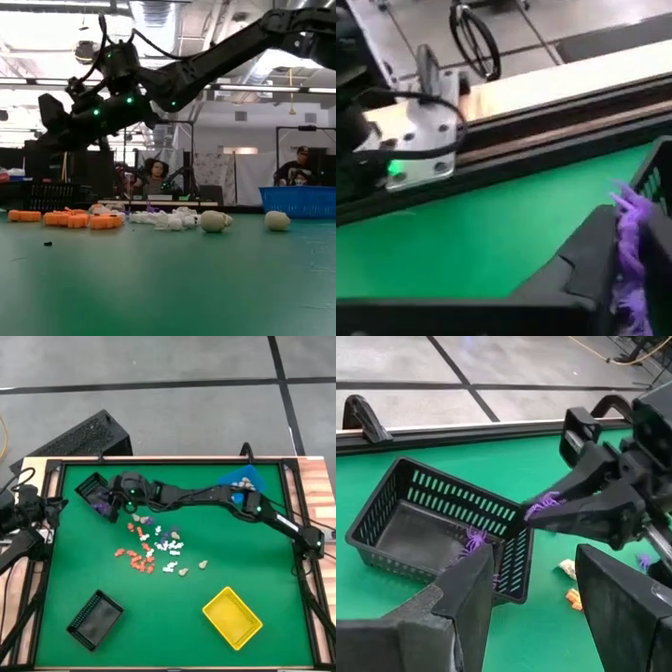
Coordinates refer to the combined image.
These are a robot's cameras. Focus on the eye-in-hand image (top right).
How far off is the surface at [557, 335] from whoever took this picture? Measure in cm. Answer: 3.6
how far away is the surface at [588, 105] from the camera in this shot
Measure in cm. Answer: 34.6
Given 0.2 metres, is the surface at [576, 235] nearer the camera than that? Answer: yes
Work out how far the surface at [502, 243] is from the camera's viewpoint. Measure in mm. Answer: 276
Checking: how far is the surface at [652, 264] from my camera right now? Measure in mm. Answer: 83
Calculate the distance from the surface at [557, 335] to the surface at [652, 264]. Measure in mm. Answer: 55
